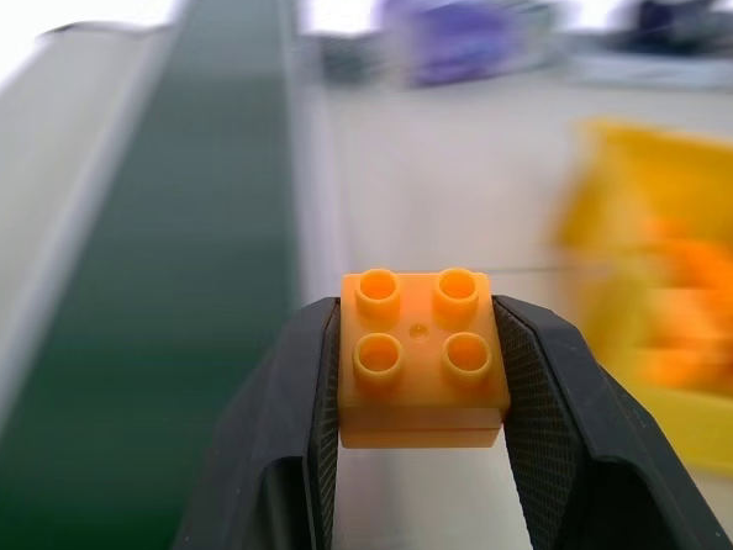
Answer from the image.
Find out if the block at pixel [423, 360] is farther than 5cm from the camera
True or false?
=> True
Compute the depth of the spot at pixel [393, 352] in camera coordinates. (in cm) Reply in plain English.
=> That's 9.1cm.
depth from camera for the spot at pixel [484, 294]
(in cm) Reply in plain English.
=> Depth: 10.1cm.
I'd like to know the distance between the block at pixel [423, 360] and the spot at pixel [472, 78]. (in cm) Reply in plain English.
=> Roughly 46.0cm in a straight line.
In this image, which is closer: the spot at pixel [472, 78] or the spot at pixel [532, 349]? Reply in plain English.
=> The spot at pixel [532, 349], by the look of it.
